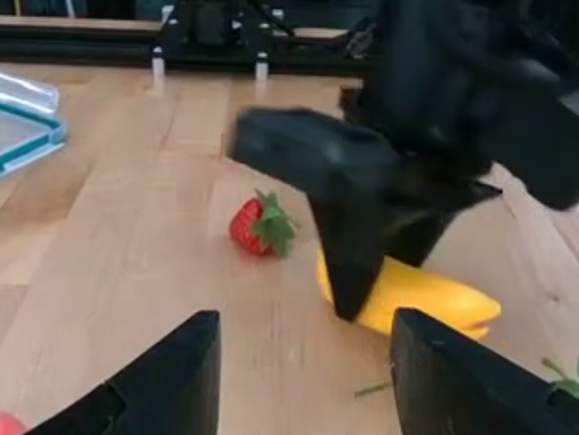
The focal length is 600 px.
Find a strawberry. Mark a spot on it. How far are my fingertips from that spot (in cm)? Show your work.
Where the fingertips would meet: at (297, 342), depth ~ 11.0 cm
Strawberry: at (262, 224), depth ~ 35.6 cm
Forward = object depth - fingertip depth = 35.6 - 11.0 = 24.6 cm
Right of the fingertips ~ 0.2 cm
Down from the fingertips ~ -2.7 cm
Distance = sqrt(forward**2 + right**2 + down**2) = sqrt(24.6**2 + 0.2**2 + (-2.7)**2) = 24.7 cm
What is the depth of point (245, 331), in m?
0.315
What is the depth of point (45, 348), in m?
0.300
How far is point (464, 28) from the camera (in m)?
0.229
